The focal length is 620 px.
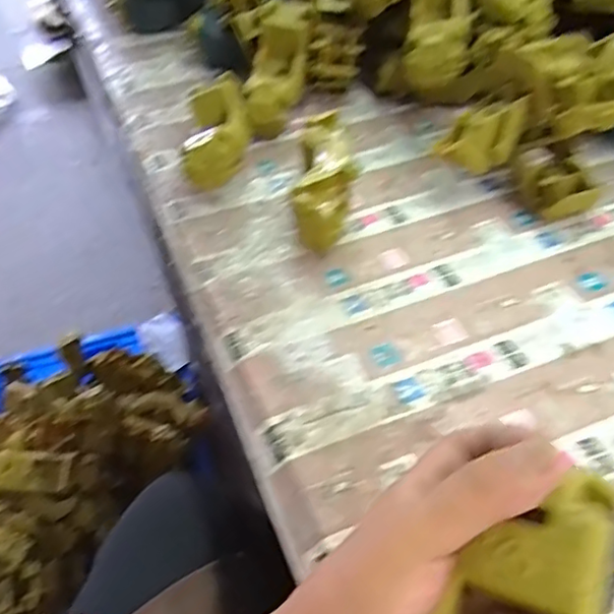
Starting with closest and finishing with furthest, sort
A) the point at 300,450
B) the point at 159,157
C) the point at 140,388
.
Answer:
the point at 300,450, the point at 159,157, the point at 140,388

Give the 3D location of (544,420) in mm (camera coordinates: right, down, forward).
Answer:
(162, 78, 421)

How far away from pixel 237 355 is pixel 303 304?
7.2 cm

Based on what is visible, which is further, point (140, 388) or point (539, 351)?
point (140, 388)

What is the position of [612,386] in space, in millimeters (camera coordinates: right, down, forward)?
(217, 57, 437)

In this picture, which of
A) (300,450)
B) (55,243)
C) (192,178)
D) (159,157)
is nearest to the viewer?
(300,450)

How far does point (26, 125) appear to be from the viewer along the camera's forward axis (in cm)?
230.7

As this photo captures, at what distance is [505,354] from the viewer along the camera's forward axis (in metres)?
0.465

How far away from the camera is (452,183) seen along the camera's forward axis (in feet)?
2.040

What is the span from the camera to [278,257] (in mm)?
564

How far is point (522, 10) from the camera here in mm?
652

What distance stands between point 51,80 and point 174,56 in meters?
1.824

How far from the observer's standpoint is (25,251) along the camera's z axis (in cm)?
176.2

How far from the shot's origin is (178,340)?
125.0 cm

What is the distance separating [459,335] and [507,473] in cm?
26.4

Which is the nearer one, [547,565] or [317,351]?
[547,565]

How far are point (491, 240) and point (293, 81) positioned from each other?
0.310 meters

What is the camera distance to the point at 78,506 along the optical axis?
893 millimetres

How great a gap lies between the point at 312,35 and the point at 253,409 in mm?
462

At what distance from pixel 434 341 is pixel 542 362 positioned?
8.0cm

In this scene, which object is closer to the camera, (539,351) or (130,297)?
(539,351)

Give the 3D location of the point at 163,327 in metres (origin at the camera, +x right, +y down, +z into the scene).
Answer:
(-0.297, 0.043, 1.268)

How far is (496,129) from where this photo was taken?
56.1 cm
